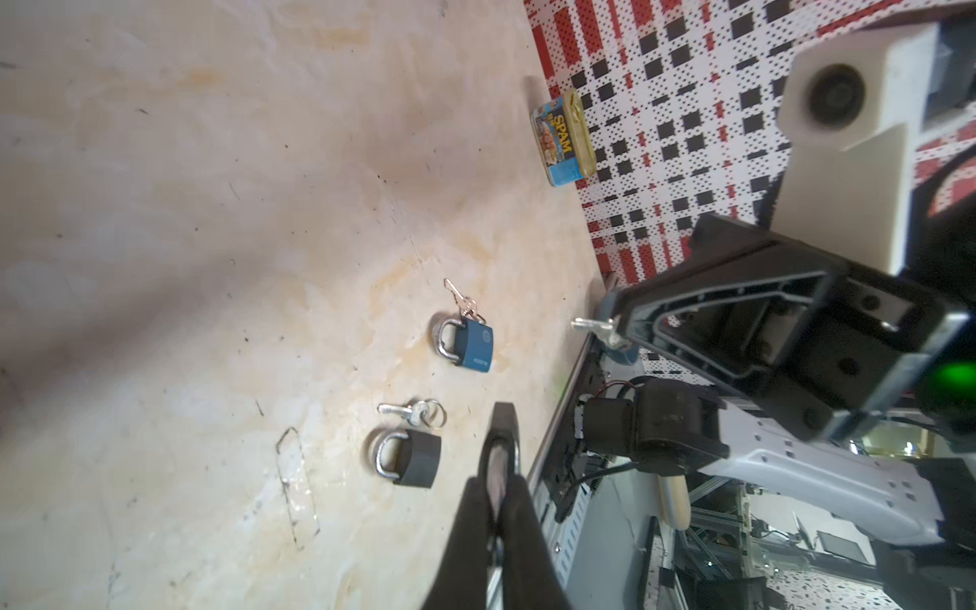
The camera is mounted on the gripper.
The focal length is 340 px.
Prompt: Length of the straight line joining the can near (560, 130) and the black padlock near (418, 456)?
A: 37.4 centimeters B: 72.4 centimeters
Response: A

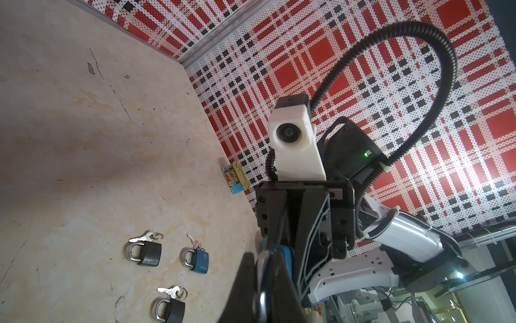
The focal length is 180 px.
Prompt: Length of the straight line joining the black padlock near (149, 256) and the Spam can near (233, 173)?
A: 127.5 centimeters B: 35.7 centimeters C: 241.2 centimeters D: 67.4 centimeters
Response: B

